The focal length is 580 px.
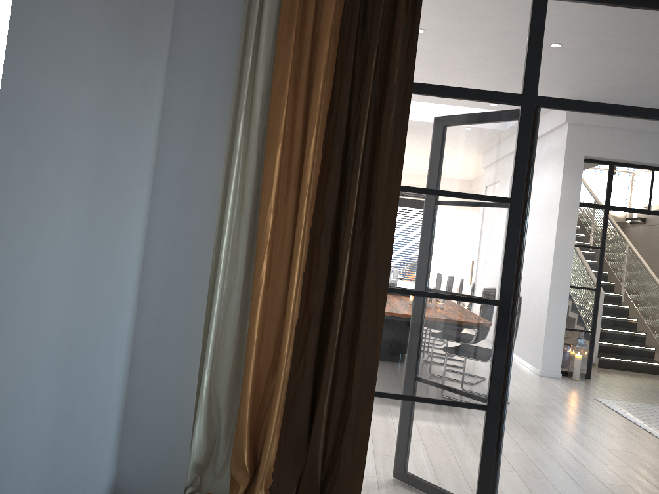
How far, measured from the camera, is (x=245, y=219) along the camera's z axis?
264 centimetres

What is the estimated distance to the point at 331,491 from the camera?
2.50 m

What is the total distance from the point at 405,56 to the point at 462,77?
0.47 metres

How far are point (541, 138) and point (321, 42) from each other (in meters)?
6.15

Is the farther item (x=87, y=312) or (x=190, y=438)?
(x=190, y=438)

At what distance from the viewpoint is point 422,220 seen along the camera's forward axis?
2.91 m

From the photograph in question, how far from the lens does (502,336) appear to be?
2.89 m

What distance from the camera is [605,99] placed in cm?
288

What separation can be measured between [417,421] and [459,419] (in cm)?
21

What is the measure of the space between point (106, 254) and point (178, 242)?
46 cm

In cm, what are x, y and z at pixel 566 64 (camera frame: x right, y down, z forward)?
(118, -91, 289)

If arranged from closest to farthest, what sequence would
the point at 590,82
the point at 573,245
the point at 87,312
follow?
the point at 87,312 < the point at 590,82 < the point at 573,245

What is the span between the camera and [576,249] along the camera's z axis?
7.20 metres

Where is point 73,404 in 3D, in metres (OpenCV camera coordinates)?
(-0.95, 0.59, 2.19)

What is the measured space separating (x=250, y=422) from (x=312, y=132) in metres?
1.31

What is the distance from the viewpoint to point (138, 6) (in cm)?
232

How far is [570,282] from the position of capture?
7210mm

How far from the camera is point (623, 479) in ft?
12.4

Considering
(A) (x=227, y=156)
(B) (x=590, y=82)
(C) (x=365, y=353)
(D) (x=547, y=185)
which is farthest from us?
(D) (x=547, y=185)

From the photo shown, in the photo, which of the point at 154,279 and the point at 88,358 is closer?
the point at 88,358

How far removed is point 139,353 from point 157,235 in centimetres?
56

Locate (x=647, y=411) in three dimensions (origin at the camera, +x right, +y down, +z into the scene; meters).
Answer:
(3.12, 1.61, 5.74)

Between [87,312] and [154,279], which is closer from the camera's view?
[87,312]
